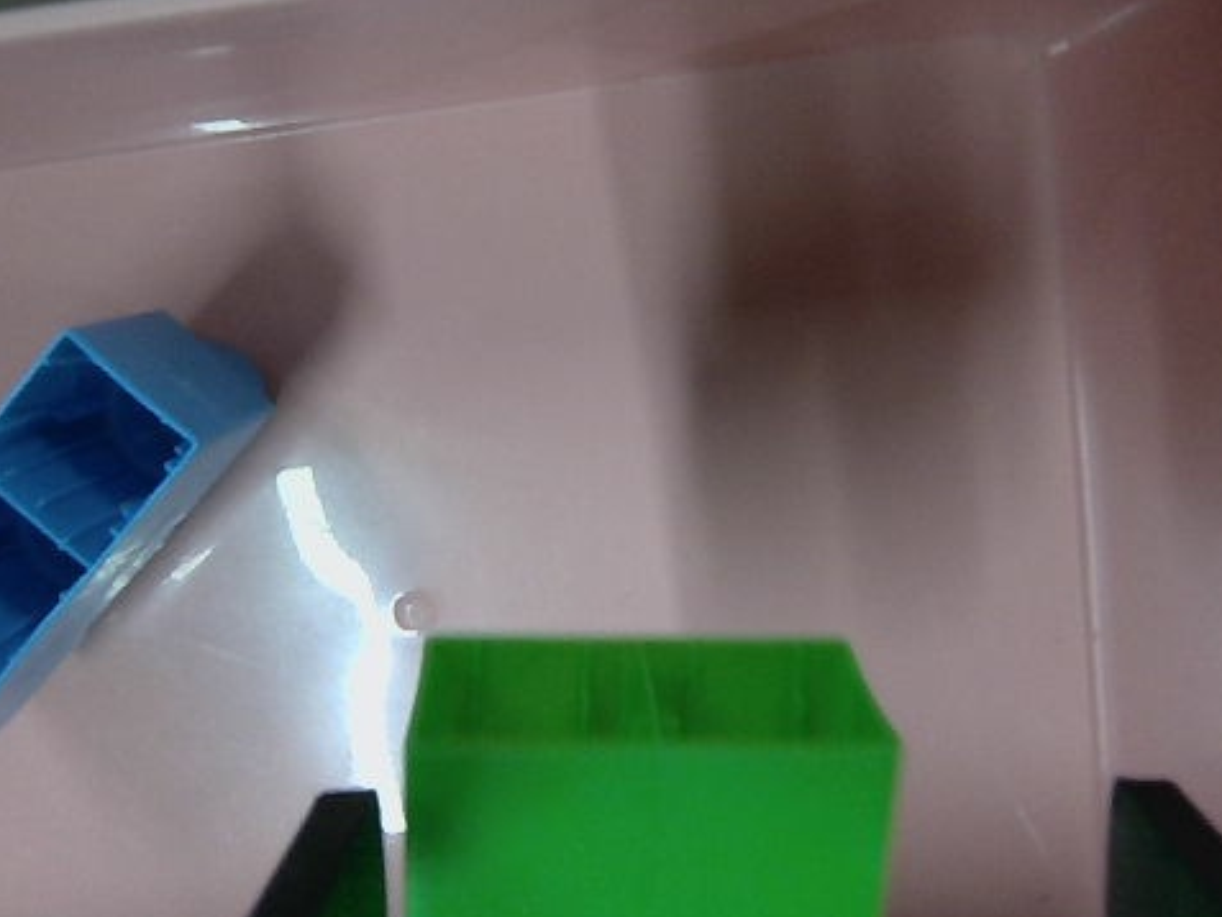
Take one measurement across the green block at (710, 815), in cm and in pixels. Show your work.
Physical size ≈ 5.9 cm
Endpoints: (408, 815), (892, 815)
Size in the image = 892 - 408 = 484 px
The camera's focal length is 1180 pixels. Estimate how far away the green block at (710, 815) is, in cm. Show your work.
Depth = focal length · physical size / size in the image = 1180 · 5.9 / 484 = 14.4 cm
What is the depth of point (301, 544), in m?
0.273
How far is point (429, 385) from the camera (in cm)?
26.6
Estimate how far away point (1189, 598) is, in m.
0.225
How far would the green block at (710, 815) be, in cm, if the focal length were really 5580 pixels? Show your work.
Depth = focal length · physical size / size in the image = 5580 · 5.9 / 484 = 68.0 cm
